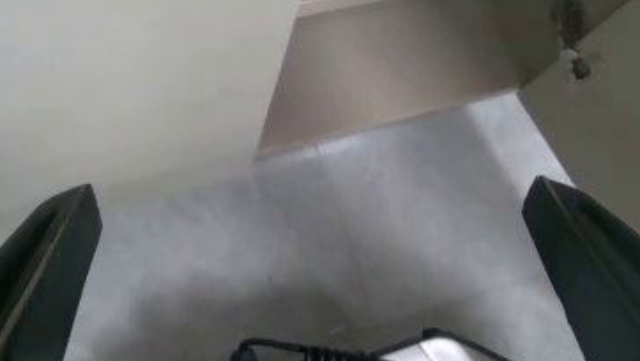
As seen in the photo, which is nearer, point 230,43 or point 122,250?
point 230,43

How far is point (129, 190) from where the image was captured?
2.002 ft

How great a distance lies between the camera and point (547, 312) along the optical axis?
84.0cm

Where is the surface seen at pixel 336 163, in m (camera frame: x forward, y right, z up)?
(0.841, 0.023, 0.022)

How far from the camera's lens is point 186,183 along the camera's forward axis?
66.1cm

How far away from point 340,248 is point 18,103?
1.693 ft

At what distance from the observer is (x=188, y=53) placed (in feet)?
1.24

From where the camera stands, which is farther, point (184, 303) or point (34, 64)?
point (184, 303)

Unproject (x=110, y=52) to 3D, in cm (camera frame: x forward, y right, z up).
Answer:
(33.8, -12.4, 7.5)

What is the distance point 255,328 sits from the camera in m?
0.74

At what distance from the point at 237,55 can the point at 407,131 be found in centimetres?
52.1

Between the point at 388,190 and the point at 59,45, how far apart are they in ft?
1.94

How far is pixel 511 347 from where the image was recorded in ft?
2.67

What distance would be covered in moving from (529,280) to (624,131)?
0.846ft

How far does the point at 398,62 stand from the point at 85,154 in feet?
1.51

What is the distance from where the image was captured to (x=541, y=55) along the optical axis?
0.77 m

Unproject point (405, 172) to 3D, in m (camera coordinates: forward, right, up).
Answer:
(0.863, 0.124, 0.010)

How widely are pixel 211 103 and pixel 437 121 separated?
0.52 metres

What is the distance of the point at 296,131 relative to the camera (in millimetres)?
770

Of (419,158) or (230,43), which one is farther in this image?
(419,158)

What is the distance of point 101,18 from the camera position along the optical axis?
0.31 m
